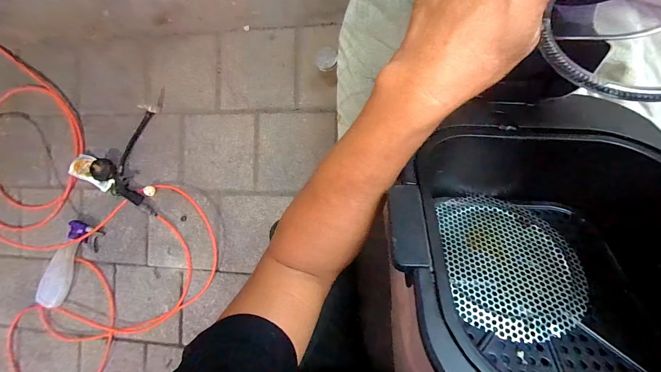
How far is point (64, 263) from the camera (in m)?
0.97
